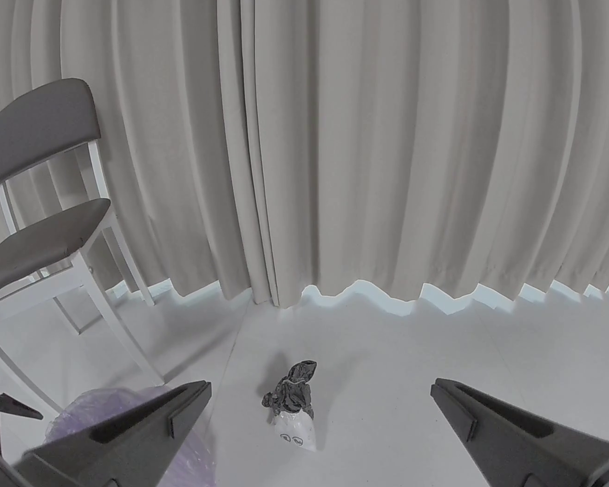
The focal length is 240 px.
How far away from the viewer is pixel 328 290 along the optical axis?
76.9cm

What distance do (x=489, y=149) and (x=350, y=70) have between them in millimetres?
390

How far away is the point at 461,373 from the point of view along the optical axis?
19.60 inches

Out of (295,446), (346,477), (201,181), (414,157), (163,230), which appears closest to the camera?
(346,477)

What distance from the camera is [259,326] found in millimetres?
714

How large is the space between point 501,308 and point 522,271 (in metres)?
0.159

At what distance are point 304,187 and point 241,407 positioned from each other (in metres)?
0.585

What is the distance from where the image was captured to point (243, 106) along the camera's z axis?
507 mm

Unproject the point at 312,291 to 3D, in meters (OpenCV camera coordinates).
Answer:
(0.030, 0.172, 0.846)

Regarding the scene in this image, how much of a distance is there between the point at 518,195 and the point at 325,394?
0.775m

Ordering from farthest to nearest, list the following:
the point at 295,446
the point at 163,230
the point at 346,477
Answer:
the point at 163,230 > the point at 295,446 > the point at 346,477

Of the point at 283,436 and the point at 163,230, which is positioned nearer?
the point at 283,436

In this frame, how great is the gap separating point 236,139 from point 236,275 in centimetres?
43.7

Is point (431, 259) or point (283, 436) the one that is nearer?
point (283, 436)

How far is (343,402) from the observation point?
1.578 ft

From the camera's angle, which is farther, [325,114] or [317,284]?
[317,284]

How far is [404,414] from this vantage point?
43.4cm

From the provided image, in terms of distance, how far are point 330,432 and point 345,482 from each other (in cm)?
11.2

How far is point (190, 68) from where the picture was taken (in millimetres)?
478

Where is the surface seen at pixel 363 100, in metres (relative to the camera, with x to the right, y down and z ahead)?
(0.134, -0.339, 0.513)

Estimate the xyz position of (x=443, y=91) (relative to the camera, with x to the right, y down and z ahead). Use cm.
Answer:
(30.0, -34.2, 43.4)

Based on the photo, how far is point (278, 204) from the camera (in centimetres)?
59.8

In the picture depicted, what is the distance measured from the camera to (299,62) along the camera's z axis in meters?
0.502
